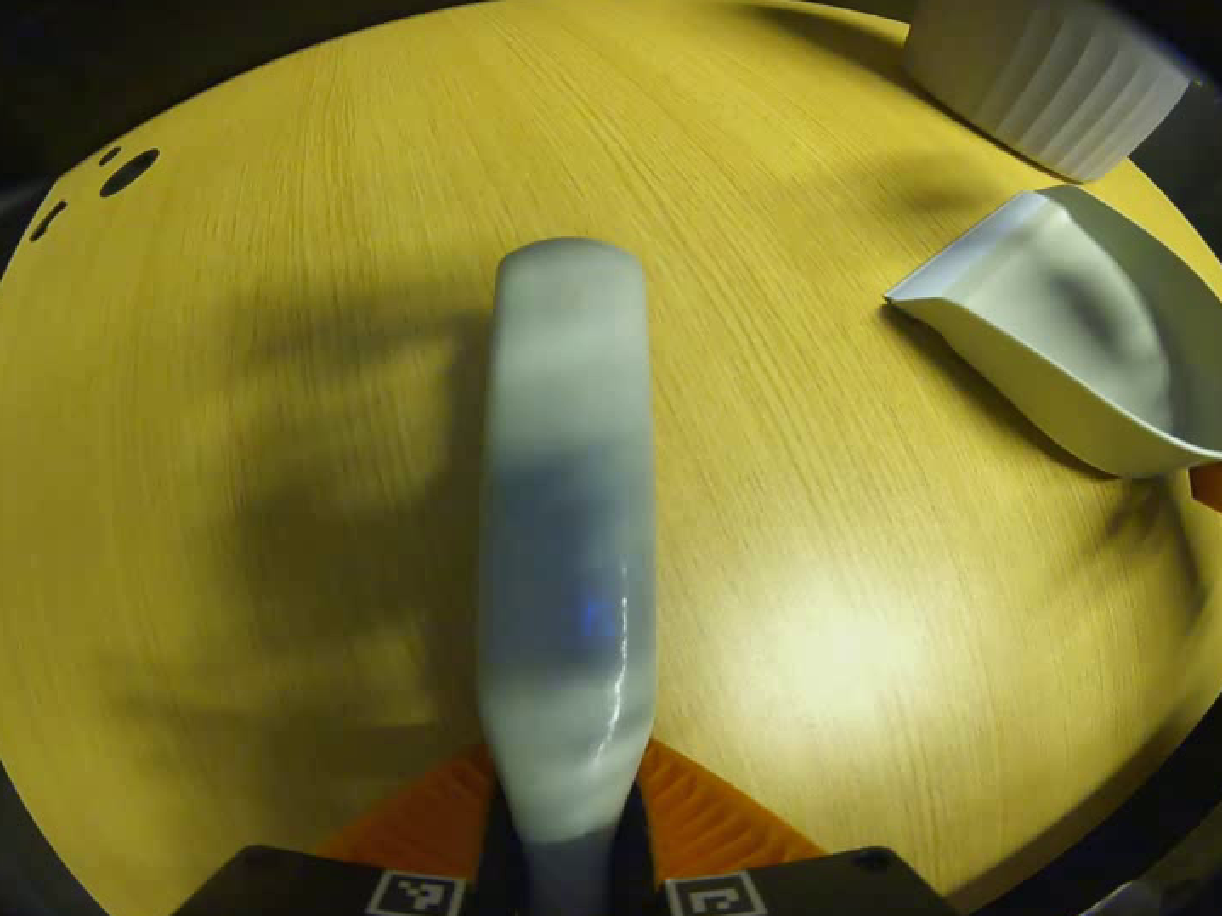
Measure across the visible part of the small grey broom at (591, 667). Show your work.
Real size ≈ 3.3 cm
Endpoints: (478, 666), (655, 669)
Size in the image = √((655 - 478)² + (669 - 666)²) = 177 px
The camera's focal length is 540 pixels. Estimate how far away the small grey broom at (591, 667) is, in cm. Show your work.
Depth = focal length · real size / size in the image = 540 · 3.3 / 177 = 10.1 cm
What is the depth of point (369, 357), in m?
0.16
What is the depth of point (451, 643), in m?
0.15
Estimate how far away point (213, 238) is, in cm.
17.7
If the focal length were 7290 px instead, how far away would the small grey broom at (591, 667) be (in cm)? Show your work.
Depth = focal length · real size / size in the image = 7290 · 3.3 / 177 = 135.9 cm
